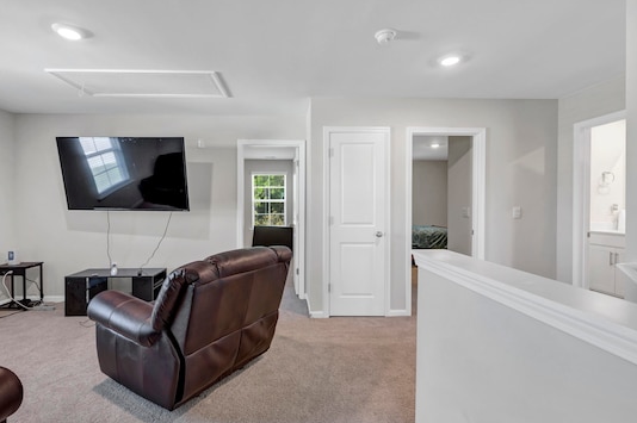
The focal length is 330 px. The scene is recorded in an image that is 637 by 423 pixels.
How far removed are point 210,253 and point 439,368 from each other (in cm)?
332

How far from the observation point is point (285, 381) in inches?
87.0

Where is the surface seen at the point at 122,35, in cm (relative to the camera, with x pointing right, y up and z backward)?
(-133, 119, -211)

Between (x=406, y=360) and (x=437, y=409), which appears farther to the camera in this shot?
(x=406, y=360)

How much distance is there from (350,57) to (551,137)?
2564 millimetres

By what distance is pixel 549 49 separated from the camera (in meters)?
2.54

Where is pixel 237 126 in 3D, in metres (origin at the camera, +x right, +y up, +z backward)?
(-1.05, 1.09, -4.15)

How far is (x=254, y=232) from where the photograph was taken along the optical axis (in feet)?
21.4

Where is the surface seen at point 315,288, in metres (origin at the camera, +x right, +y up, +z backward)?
(-0.05, -0.83, -3.50)

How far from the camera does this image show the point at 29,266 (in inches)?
137

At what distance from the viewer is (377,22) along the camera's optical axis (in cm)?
208

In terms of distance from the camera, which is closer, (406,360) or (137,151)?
(406,360)

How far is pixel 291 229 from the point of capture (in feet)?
21.1

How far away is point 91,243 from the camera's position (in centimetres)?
396

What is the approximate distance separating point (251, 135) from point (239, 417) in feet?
10.5

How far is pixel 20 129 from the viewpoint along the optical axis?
12.6 feet

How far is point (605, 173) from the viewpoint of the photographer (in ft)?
15.1

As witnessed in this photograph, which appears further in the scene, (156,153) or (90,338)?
(156,153)

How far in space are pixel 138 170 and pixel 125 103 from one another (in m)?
0.77

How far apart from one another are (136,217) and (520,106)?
4659mm

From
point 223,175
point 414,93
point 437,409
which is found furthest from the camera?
point 223,175

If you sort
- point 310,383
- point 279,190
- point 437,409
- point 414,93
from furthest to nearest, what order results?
point 279,190 > point 414,93 > point 310,383 > point 437,409

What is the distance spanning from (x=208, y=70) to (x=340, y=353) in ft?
8.55
